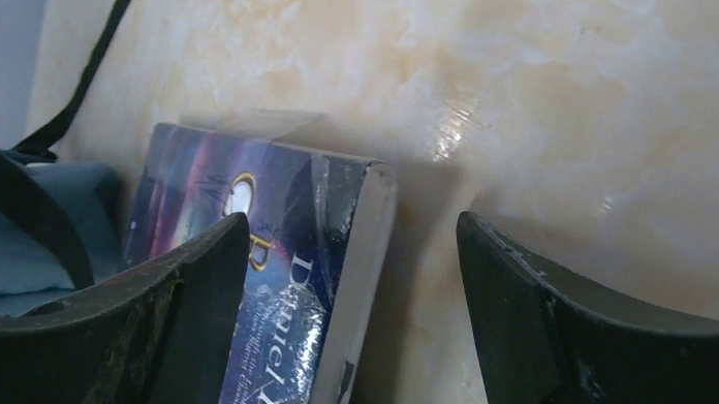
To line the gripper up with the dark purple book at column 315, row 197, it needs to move 0.013 m to the left.
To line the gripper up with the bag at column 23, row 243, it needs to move 0.224 m to the left.
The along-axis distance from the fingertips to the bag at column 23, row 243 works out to 0.067 m.
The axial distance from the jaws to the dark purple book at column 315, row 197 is 0.005 m.
